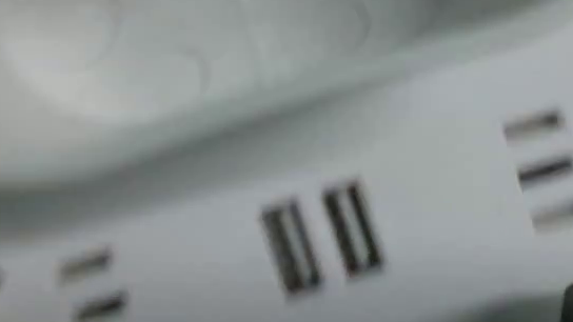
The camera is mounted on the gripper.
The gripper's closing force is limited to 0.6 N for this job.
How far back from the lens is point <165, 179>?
~13 cm.

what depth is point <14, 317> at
~13 cm.

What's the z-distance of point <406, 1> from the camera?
~13 cm.

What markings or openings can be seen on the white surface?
It has groups of short, dark, parallel bars that look like slots or printed marks.

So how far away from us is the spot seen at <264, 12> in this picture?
~13 cm.

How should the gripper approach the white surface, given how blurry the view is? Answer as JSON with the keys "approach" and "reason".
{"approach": "Move slowly and get a sharper view before making contact.", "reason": "The view is too blurry to judge the edges well."}

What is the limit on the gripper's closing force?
The closing force is limited to 0.6 N.

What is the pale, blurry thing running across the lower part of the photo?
It looks like a smooth white or light grey panel or strip, but the photo is too blurry to say exactly what it is.

